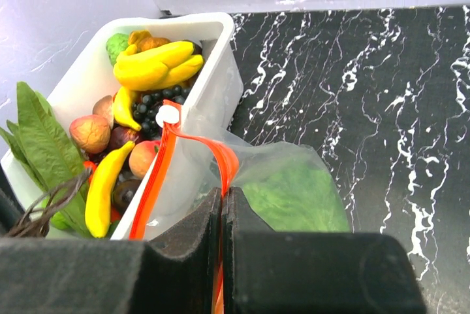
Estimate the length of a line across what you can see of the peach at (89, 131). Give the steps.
Actual size ≈ 6.5 cm
Edge pixels: (89, 115), (89, 152)
Size in the image = 152 - 115 = 37 px
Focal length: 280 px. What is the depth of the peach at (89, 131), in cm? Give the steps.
Depth = focal length · actual size / size in the image = 280 · 6.5 / 37 = 49.2 cm
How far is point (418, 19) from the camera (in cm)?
49.2
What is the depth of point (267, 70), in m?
0.556
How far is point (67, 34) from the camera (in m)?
0.638
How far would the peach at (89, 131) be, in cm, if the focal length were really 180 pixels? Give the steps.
Depth = focal length · actual size / size in the image = 180 · 6.5 / 37 = 31.6 cm
